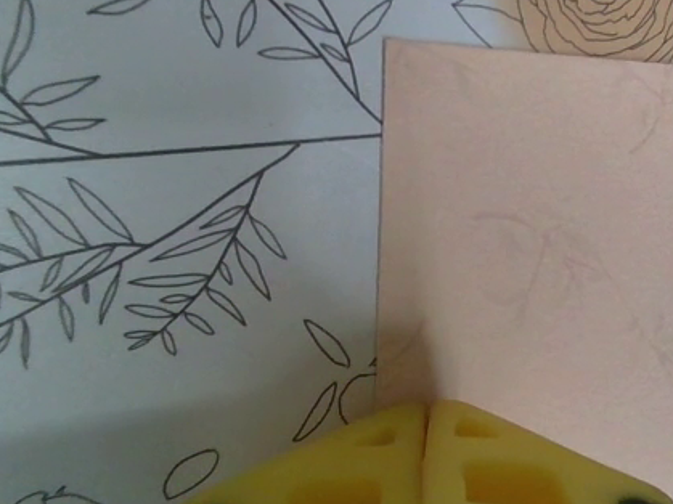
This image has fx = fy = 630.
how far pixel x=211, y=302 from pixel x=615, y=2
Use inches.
My estimate is 3.0in.

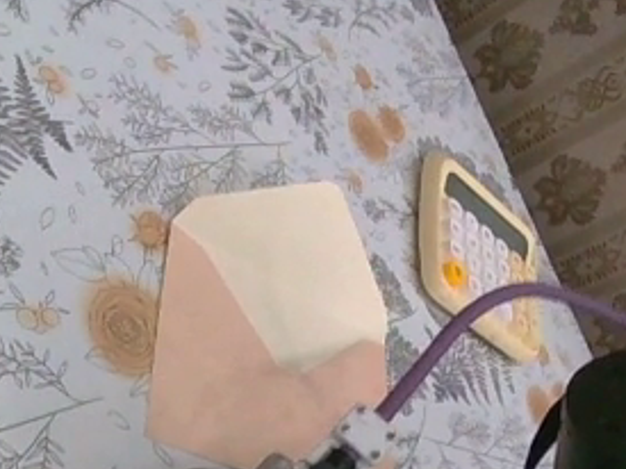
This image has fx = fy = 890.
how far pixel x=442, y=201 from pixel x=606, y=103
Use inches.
My estimate is 10.8in.

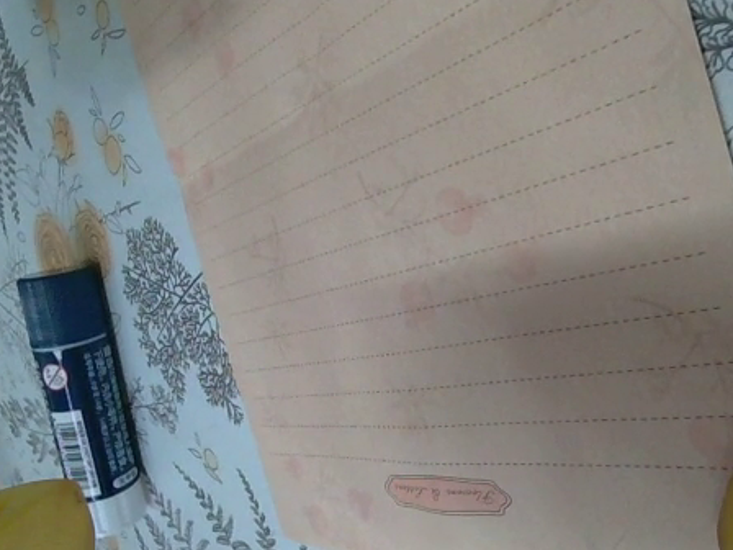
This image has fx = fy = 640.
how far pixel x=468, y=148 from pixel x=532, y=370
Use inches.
My estimate is 1.6in.

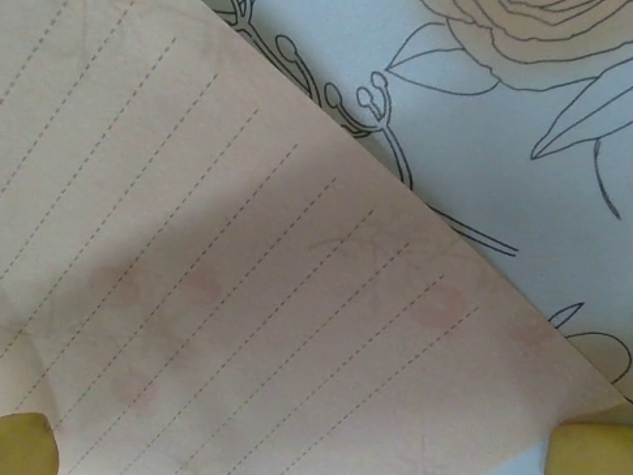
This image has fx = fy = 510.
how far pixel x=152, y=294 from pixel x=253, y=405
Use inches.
My estimate is 1.2in.

